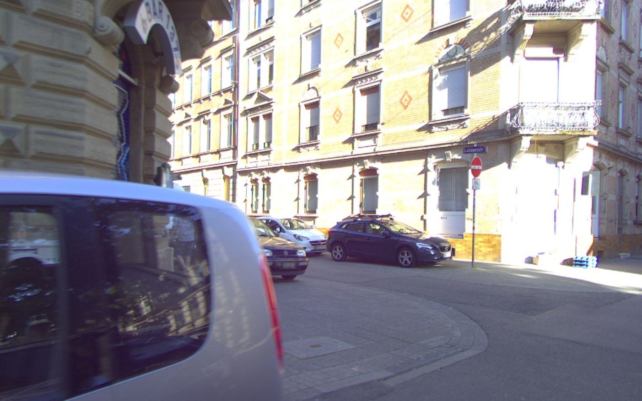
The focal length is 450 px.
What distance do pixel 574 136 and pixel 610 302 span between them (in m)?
7.81

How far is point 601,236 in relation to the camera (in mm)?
17694

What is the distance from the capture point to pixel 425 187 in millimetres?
17626

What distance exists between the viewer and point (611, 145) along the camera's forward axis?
1721 cm

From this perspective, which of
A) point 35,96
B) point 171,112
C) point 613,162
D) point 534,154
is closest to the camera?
point 35,96

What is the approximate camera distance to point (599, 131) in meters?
16.8

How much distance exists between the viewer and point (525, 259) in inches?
604

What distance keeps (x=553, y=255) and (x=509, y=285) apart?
564 centimetres

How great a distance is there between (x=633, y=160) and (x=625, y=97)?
8.17ft

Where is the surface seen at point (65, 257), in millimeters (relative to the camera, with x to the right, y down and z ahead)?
(-1246, 268, 2115)

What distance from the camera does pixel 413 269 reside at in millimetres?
13102

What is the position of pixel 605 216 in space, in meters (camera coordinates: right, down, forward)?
(10.44, 0.62, 17.63)

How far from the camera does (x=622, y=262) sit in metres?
15.7

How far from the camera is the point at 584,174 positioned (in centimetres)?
1575

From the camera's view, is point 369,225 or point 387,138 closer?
point 369,225

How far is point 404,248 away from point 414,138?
5.63 m

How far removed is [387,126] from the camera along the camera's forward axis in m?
19.0

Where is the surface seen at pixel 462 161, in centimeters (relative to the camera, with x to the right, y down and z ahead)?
(504, -132, 1681)

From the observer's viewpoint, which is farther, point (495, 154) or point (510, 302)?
point (495, 154)

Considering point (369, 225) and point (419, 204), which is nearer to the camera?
point (369, 225)

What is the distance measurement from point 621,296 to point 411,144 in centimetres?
983

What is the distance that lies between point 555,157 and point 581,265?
345cm

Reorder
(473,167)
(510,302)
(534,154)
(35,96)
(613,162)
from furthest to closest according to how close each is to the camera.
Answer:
(613,162)
(534,154)
(473,167)
(510,302)
(35,96)
